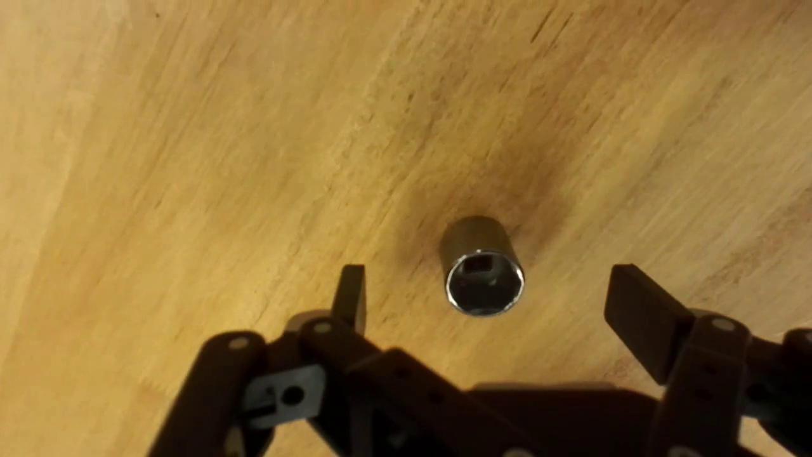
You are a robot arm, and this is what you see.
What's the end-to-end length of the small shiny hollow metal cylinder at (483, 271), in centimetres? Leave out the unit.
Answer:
3.7
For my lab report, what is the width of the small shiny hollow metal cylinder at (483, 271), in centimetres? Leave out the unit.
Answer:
2.5
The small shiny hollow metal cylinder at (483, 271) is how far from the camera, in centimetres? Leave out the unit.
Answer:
16.3
